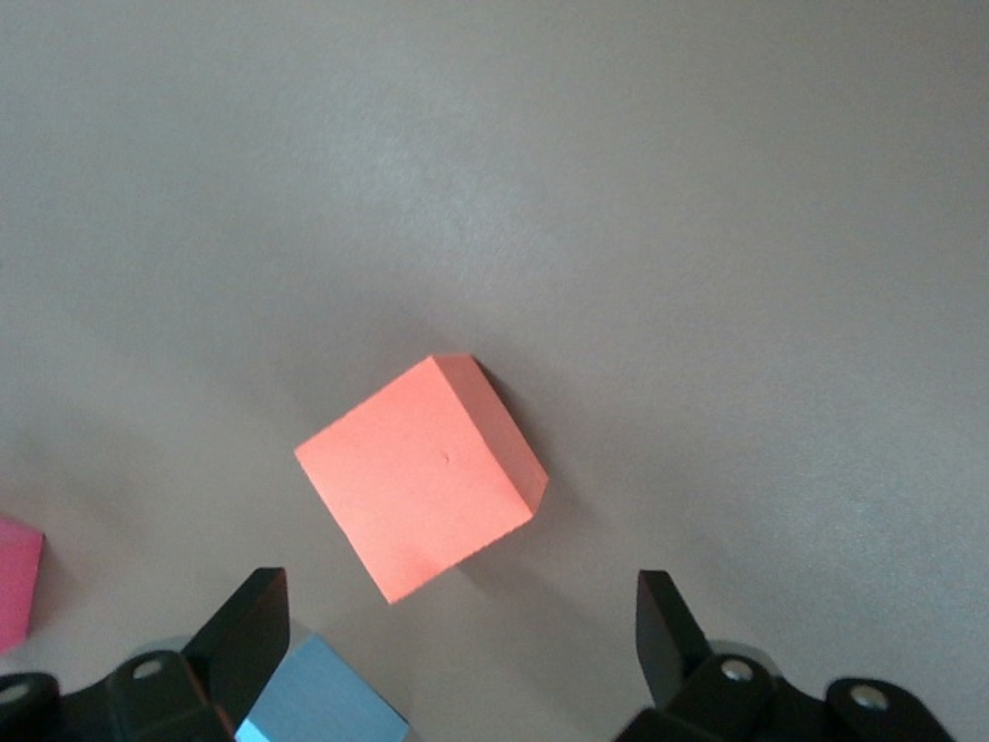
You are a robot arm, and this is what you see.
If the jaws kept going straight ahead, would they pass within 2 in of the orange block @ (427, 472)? yes
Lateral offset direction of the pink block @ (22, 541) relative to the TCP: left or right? left
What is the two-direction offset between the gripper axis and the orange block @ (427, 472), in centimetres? 1.3 cm to the left and 2.8 cm up
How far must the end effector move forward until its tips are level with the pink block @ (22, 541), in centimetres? around 12.1 cm
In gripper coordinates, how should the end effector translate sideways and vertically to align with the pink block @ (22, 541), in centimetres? 22.1 cm to the left and 2.8 cm down
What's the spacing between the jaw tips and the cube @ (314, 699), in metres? around 0.125 m
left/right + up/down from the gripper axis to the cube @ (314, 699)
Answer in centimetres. 6.6 cm to the left and 7.7 cm down
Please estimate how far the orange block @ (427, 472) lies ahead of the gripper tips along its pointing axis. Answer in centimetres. around 3.5 cm
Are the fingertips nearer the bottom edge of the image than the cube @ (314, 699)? no
